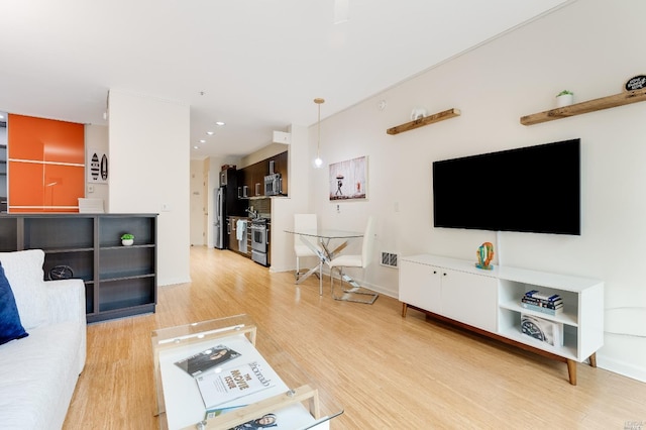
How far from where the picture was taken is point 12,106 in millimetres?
4453

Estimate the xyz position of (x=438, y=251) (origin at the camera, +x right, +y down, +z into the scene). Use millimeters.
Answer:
(1252, 399, 3238)

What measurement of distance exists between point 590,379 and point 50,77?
228 inches

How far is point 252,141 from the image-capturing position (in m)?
6.84

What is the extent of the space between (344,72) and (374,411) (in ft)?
10.5

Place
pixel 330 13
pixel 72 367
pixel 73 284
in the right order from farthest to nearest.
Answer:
pixel 330 13 > pixel 73 284 > pixel 72 367

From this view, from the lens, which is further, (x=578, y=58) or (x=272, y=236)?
(x=272, y=236)

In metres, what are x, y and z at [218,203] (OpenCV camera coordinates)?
(-2.94, -0.33, 8.40)

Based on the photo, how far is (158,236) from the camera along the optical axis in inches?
163

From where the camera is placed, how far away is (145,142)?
4035 millimetres

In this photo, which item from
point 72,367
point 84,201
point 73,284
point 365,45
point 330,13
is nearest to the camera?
point 72,367

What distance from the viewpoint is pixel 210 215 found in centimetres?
875

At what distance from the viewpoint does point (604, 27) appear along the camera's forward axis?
209cm

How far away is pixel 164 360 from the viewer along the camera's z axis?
5.27ft

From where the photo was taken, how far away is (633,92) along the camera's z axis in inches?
75.4

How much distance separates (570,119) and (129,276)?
4299mm

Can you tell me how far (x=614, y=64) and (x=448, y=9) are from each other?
1.20 m

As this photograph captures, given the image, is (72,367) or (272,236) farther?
(272,236)

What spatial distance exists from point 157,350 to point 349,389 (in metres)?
1.14

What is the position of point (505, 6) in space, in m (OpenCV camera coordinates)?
(1.40, -1.60, 2.29)

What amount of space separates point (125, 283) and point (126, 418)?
2.05 m

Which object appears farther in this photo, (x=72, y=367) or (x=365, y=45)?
(x=365, y=45)

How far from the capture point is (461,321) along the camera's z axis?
2520 mm
